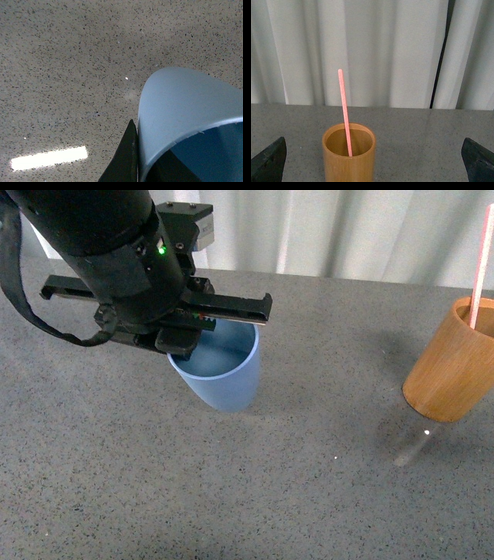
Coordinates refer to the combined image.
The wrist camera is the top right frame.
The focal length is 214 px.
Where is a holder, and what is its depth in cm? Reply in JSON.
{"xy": [348, 174], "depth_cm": 30.4}
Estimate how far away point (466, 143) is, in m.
0.097
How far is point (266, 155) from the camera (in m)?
0.084
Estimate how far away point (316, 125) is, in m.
0.570
